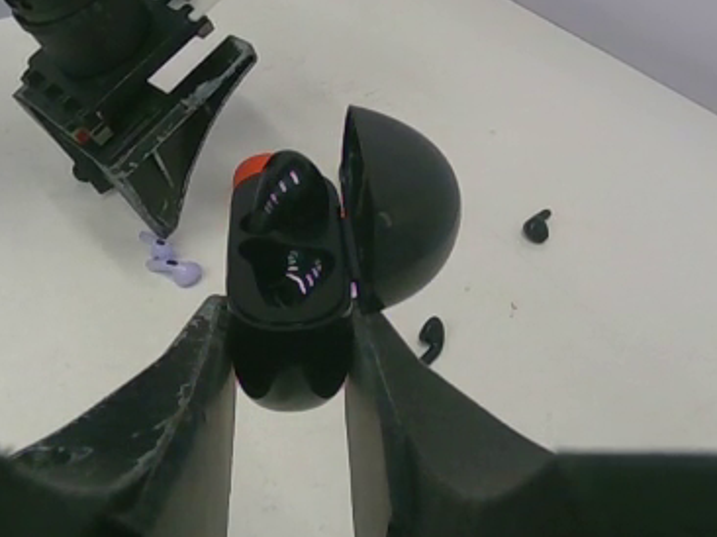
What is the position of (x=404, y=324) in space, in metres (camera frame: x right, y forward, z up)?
(0.025, 0.426, -0.030)

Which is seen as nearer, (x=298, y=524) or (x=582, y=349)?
(x=298, y=524)

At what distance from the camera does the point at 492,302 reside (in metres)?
0.444

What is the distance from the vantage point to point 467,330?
0.427m

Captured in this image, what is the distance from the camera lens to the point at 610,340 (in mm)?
433

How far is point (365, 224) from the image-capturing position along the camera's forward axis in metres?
0.115

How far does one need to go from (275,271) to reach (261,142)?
433mm

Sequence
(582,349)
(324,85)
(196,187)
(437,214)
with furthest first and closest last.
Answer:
(324,85), (196,187), (582,349), (437,214)

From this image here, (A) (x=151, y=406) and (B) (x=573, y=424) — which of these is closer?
(A) (x=151, y=406)

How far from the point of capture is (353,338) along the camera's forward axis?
0.129m

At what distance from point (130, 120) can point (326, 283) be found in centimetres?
29.4

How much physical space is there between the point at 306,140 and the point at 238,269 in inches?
17.13

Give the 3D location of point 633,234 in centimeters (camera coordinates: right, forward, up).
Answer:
(17.5, 49.9, 2.2)

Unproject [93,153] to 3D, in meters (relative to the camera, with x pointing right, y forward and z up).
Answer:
(-0.133, 0.371, 0.057)

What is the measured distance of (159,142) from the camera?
1.230 feet

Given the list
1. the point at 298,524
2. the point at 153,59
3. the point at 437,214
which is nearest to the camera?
the point at 437,214

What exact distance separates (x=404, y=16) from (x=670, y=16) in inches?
8.83

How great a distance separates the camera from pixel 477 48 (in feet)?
2.166

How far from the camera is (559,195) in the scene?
523mm

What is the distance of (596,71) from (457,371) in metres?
0.359

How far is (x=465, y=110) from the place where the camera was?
1.929 ft

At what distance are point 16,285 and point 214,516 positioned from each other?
36.1 cm
